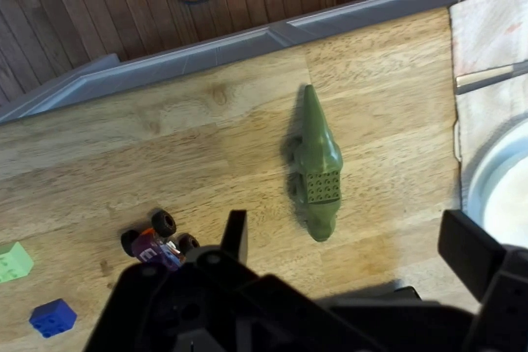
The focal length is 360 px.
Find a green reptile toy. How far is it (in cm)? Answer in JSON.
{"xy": [321, 164], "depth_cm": 32.1}
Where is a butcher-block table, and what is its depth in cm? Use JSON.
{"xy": [183, 161], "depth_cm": 35.9}
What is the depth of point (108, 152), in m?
0.344
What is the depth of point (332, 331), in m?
0.075
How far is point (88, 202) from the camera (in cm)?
36.4
